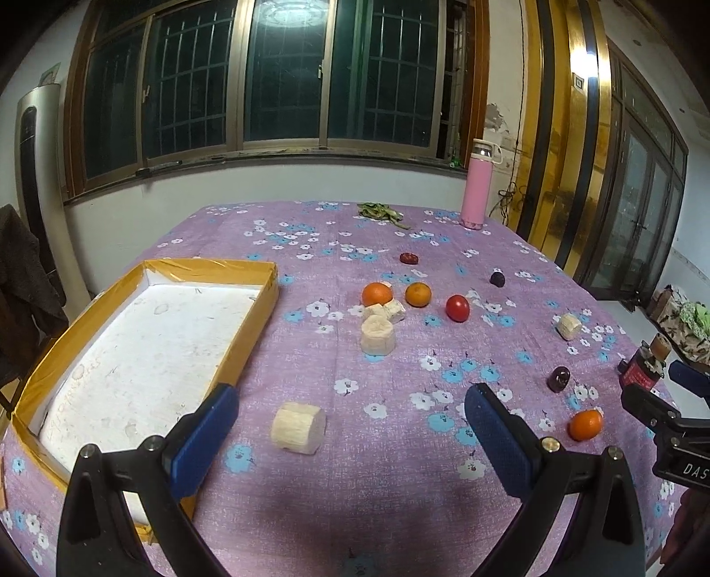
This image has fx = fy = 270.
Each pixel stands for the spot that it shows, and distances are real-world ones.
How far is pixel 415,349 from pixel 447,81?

162.6 cm

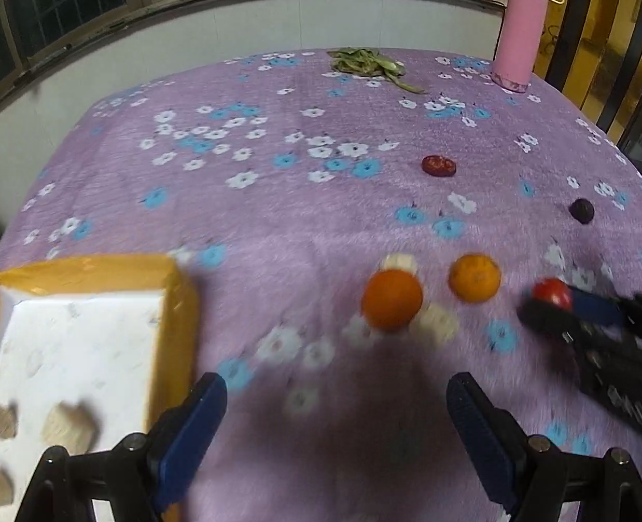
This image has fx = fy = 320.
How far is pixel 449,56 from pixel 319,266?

51.7 cm

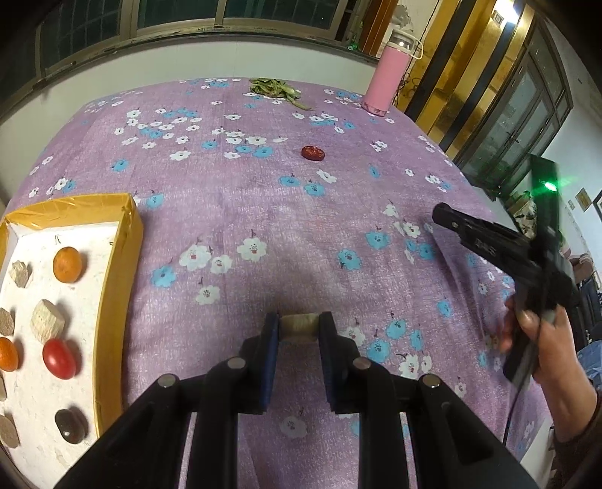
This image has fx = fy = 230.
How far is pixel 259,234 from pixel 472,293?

25.8 cm

